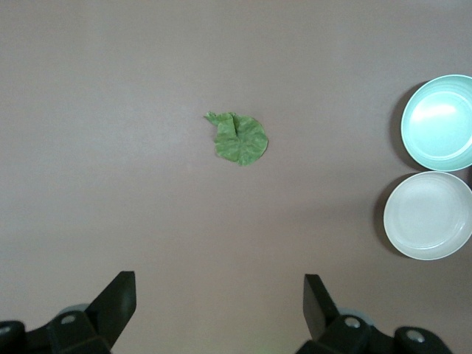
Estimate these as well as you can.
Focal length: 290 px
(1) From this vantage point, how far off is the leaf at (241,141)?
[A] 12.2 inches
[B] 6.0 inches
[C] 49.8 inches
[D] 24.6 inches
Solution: [D]
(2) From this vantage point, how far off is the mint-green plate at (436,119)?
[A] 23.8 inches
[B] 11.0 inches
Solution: [A]
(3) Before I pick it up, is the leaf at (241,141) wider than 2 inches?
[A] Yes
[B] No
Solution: [A]
